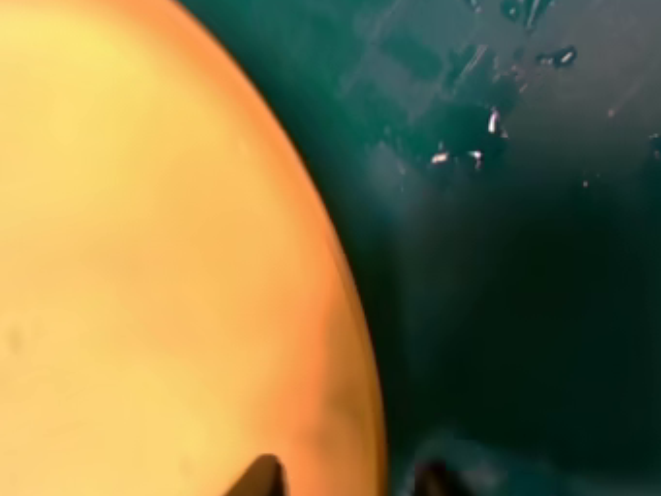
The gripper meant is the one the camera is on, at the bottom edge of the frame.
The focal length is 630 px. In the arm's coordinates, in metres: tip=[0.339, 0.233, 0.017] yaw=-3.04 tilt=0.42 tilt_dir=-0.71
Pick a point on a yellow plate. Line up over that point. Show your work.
Yellow plate: pixel (31, 219)
Spot straight below the gripper: (379, 438)
Offset right in the picture ≈ -0.075 m
Offset up in the picture ≈ 0.038 m
Picture right, in the arm's axes = (cos(yaw), sin(yaw)) = (cos(-3.04), sin(-3.04)) = (-0.995, -0.101)
Picture up, in the arm's axes = (-sin(yaw), cos(yaw)) = (0.101, -0.995)
Move = offset right * picture right + offset up * picture up = -0.075 * (-0.995, -0.101) + 0.038 * (0.101, -0.995) = (0.078, -0.030) m
Goal = tip + move = (0.339, 0.233) + (0.078, -0.030) = (0.417, 0.203) m
Length of the move = sqrt(0.078^2 + (-0.030)^2) = 0.084 m
Lined up already (within 0.02 m)? 0.084 >= 0.02, so no
